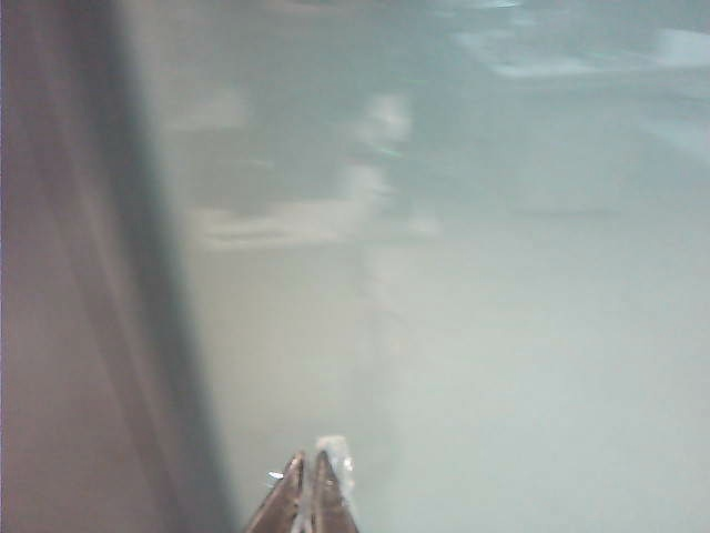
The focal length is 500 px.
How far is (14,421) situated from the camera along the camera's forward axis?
1.454 ft

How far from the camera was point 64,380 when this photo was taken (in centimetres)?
43.4

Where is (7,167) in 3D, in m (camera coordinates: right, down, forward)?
(-0.241, -0.066, 0.344)

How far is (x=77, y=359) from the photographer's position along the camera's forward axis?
42.6 centimetres

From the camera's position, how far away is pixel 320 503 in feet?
0.27

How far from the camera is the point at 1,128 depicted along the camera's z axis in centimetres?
32.6

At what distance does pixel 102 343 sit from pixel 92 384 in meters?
0.04

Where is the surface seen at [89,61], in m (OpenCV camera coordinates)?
(-0.183, -0.136, 0.340)

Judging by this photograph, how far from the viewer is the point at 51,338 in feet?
1.36

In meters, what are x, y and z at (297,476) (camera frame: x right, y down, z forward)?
(-0.011, 0.037, 0.087)

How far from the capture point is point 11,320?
402mm

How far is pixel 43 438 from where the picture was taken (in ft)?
1.49

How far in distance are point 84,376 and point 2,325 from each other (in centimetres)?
7.5

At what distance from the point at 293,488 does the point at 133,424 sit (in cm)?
44.5

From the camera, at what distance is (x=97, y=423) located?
458 millimetres
